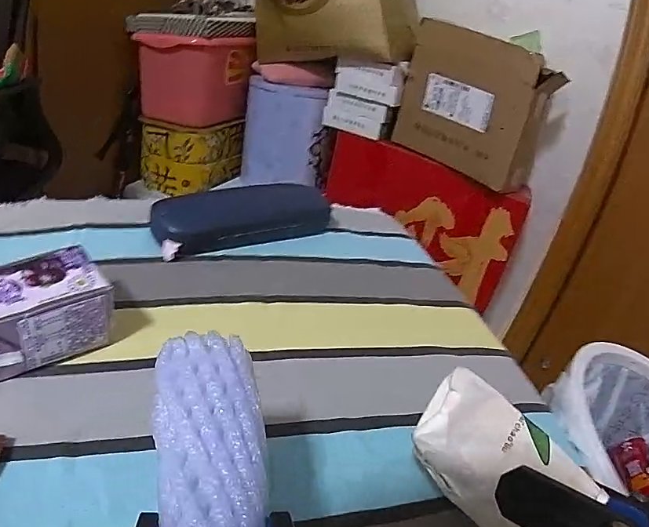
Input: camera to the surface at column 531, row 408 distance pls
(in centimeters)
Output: Approx. 27.4 cm.
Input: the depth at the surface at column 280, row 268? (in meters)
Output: Approx. 0.334 m.
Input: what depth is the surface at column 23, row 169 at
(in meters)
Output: Approx. 0.731 m.
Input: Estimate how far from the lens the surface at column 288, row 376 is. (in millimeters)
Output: Approx. 243 mm.
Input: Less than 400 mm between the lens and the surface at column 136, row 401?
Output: Yes.
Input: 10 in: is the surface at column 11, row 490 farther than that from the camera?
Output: No.
